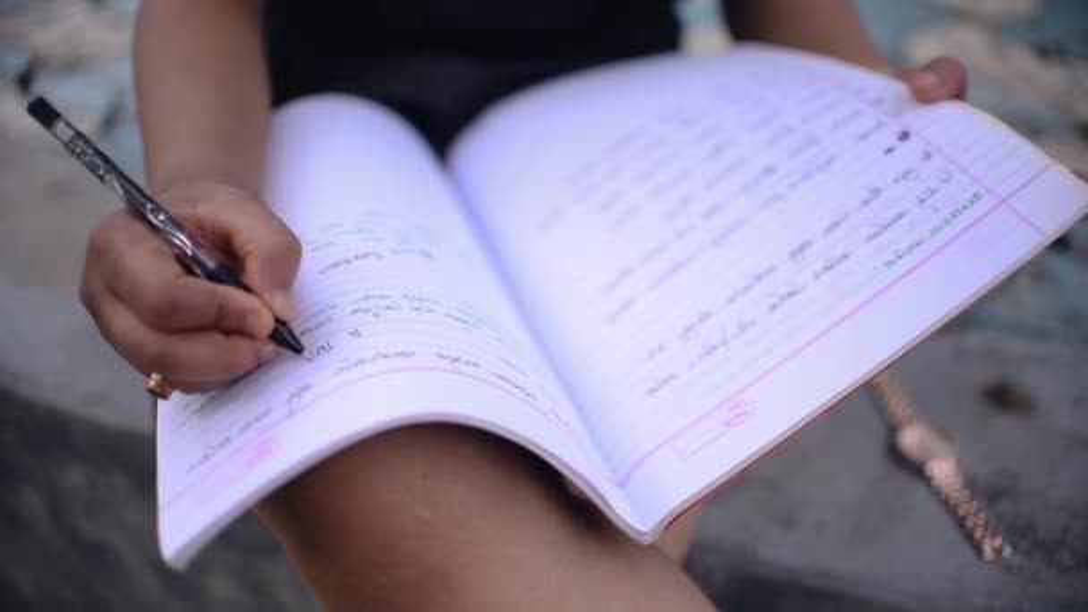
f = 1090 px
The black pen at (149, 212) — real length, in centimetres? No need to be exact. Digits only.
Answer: 12
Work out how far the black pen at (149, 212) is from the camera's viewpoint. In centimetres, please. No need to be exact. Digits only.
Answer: 35
